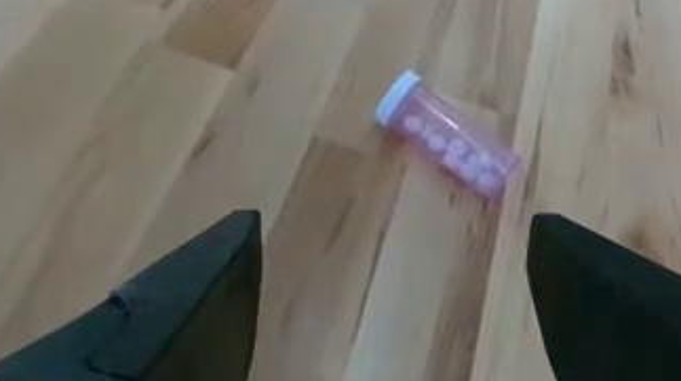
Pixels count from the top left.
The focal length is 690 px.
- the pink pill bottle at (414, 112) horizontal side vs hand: Right.
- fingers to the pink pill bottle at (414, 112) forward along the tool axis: 188 mm.
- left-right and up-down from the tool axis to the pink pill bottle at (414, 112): Right: 19 mm, down: 41 mm.
